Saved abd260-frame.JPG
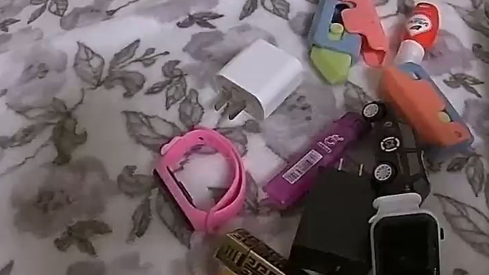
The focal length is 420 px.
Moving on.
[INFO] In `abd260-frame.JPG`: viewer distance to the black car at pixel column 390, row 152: 212 millimeters
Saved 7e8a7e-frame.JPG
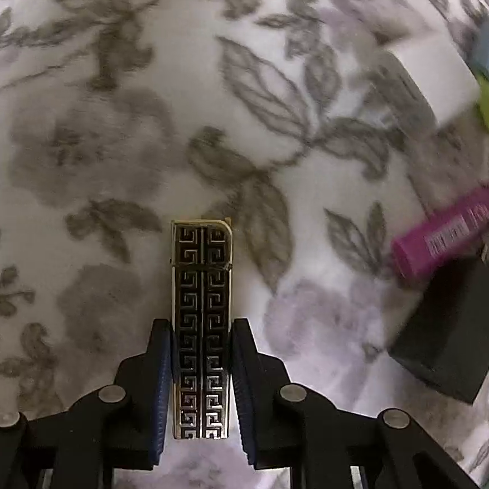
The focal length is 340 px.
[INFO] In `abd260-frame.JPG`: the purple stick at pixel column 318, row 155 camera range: 241 millimeters
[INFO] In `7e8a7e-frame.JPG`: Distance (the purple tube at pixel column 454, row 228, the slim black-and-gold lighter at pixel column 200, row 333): 119 millimeters
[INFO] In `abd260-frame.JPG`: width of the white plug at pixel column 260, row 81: 59 millimeters
